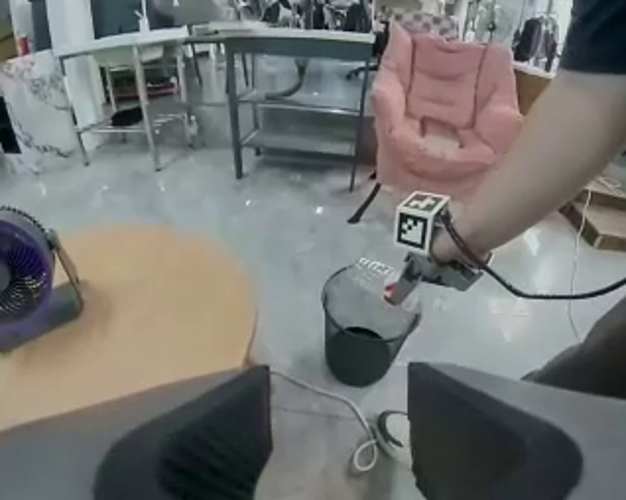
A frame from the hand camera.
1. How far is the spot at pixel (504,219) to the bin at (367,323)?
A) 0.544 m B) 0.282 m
A
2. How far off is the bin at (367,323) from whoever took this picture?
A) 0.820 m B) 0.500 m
A
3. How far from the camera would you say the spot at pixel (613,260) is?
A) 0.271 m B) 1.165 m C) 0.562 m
B
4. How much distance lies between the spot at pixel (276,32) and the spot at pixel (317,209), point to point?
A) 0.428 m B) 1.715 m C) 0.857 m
C
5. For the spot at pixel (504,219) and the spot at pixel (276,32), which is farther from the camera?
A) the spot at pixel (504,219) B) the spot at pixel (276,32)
B
